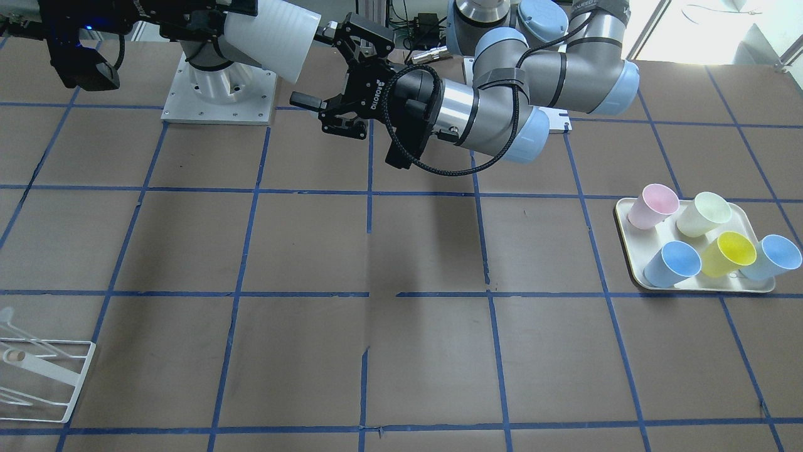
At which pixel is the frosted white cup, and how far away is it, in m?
(278, 39), 0.448 m
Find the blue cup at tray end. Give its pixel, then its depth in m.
(776, 253), 0.879 m
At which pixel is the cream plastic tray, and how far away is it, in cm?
(662, 257), 84.3 cm
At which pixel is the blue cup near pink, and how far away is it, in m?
(676, 260), 0.876 m
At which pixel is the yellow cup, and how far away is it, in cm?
(731, 250), 88.5 cm
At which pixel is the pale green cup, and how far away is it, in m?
(708, 210), 0.933 m
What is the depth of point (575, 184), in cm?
100.3
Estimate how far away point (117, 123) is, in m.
1.037
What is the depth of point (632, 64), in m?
0.592
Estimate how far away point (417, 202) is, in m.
0.959
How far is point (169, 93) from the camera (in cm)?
108.1
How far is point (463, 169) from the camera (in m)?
1.013
